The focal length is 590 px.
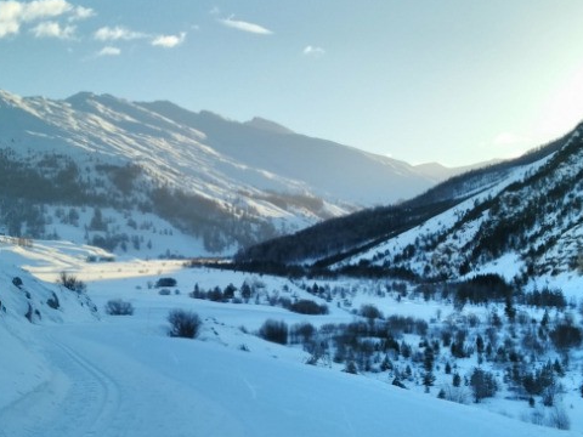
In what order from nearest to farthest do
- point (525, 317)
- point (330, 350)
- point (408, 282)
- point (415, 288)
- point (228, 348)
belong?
point (228, 348) → point (330, 350) → point (525, 317) → point (415, 288) → point (408, 282)

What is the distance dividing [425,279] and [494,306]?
3650 cm

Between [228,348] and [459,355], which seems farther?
[459,355]

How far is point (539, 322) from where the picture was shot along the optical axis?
109ft

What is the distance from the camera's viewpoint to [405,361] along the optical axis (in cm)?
2445

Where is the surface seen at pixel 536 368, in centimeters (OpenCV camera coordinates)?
(872, 546, 2164)

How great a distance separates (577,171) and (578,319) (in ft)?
159

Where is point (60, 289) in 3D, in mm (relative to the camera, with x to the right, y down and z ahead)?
(-13925, 4290, 33931)

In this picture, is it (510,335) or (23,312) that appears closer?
(23,312)

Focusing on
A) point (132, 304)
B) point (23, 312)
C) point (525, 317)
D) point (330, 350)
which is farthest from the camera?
point (132, 304)

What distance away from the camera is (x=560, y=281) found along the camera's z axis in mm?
50172

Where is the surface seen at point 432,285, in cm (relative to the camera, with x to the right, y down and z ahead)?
(1508, 747, 6473)

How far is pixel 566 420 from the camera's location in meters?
13.9

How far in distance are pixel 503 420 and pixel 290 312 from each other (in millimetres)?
37090

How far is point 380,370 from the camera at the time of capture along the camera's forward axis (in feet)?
73.2

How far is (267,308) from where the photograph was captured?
48.2 meters

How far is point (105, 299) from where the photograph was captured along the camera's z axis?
48.9 meters

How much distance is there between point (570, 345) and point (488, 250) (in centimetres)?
4758

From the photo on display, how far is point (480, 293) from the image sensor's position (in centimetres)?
5247

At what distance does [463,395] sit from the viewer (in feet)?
57.2

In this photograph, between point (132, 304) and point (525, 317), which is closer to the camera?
point (525, 317)

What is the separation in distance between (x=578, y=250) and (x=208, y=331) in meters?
37.7

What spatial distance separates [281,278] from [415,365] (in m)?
55.5
